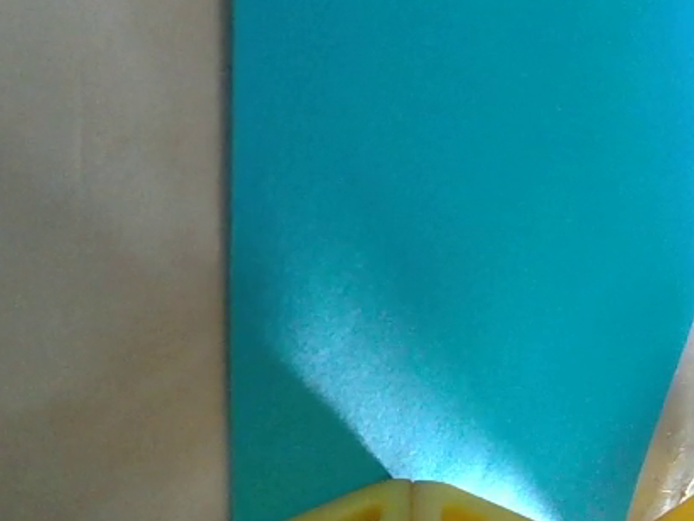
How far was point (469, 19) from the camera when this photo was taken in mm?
69

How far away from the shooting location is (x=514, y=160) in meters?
0.08

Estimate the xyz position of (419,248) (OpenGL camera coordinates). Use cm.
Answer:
(0.9, 0.1, -7.7)

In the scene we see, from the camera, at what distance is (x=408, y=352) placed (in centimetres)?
8.2

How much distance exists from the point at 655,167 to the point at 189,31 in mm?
77

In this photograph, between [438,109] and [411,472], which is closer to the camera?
[438,109]

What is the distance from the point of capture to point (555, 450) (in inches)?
4.55

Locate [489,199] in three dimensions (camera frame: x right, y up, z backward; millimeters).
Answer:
(17, 7, -81)

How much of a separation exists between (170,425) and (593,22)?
0.07 m

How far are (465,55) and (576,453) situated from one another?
0.272 feet

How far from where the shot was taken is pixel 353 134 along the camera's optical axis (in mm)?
66

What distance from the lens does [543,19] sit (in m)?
0.07

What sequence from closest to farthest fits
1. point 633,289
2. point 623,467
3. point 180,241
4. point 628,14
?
1. point 180,241
2. point 628,14
3. point 633,289
4. point 623,467

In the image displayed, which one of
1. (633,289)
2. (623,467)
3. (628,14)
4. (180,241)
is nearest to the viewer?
(180,241)

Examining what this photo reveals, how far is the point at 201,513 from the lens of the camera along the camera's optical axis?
72 millimetres

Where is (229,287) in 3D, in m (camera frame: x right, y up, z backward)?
(-0.011, -0.003, -0.064)

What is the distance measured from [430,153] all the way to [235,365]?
0.03 metres

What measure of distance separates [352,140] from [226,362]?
0.082ft

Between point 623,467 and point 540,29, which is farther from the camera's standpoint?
point 623,467

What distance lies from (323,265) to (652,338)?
0.08 metres

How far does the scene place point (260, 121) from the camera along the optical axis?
59 millimetres

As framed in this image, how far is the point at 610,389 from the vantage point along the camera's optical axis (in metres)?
0.12

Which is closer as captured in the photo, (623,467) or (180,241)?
(180,241)
